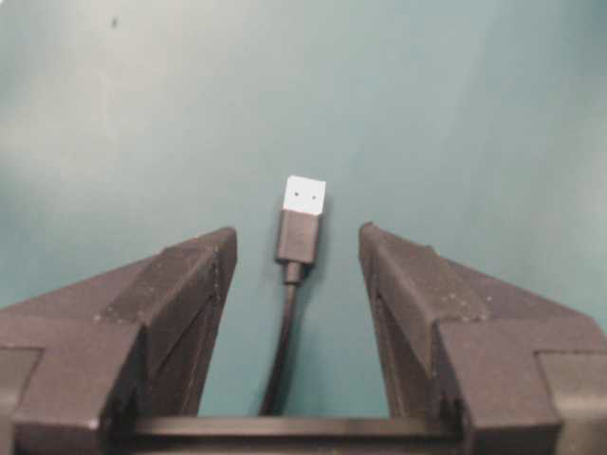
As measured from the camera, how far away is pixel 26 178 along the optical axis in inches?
7.04

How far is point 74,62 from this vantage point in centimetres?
18.4

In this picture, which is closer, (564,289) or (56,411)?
(56,411)

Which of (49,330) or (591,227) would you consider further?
(591,227)

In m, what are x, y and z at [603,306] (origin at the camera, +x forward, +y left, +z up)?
(0.186, -0.092, -0.021)

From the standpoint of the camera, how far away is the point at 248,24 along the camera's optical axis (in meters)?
0.191

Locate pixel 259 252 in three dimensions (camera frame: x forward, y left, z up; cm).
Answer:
(18.0, 1.2, -0.5)

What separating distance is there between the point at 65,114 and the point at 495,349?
148mm

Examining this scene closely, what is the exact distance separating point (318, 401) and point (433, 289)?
85 mm

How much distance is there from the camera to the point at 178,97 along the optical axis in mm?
184

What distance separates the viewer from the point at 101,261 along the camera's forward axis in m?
0.176

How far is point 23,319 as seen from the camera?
0.083 m

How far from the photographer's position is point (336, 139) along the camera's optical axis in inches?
7.37

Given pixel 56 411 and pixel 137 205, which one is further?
pixel 137 205

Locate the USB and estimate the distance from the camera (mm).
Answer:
(302, 218), 168 mm

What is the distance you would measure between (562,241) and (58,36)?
6.51 inches

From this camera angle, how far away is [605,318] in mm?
183

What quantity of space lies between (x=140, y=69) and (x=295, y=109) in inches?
1.88
